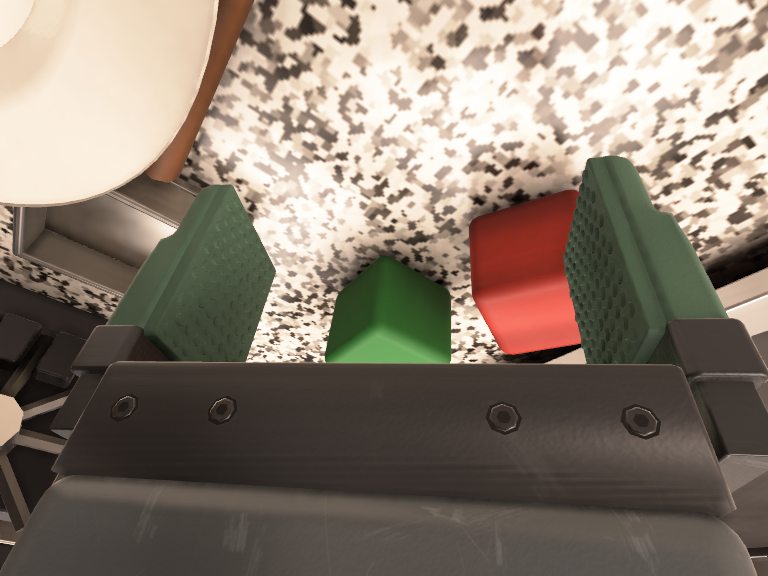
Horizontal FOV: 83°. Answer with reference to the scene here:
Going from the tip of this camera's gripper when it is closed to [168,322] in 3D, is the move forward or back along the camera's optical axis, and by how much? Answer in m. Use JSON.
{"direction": "back", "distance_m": 0.034}

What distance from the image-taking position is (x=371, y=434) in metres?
0.062

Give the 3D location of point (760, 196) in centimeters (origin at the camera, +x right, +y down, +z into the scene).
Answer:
(15.6, -3.8, 17.9)

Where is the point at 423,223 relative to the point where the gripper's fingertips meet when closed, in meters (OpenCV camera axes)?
(0.013, -0.012, 0.077)

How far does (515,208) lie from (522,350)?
6.3cm

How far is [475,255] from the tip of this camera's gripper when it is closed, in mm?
62

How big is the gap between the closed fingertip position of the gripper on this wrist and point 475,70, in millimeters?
65

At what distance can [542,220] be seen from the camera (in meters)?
0.176

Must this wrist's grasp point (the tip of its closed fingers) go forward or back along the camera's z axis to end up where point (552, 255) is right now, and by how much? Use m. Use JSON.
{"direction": "forward", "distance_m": 0.033}

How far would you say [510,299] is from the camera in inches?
6.56

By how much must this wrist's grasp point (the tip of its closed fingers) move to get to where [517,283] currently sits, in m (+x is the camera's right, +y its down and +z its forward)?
(0.044, 0.018, 0.034)

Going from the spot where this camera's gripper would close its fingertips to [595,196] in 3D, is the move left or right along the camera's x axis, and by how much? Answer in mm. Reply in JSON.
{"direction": "right", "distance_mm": 43}

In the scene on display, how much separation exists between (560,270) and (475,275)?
3.3cm

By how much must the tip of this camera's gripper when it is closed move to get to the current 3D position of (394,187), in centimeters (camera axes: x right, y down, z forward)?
(-0.2, -2.5, 6.3)

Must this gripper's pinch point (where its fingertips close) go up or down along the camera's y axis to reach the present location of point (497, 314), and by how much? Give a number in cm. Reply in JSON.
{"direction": "down", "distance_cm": 3.0}

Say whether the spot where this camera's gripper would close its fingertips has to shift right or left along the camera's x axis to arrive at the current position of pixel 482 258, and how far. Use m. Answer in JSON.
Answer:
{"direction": "right", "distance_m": 0.034}

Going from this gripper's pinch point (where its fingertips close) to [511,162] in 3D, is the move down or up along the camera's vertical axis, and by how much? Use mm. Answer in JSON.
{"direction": "up", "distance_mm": 32}

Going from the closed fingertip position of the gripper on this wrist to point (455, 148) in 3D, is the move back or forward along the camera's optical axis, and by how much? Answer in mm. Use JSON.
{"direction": "forward", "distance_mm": 45}

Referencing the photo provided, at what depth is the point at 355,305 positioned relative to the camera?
0.218m

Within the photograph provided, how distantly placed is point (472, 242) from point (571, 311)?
0.162 feet
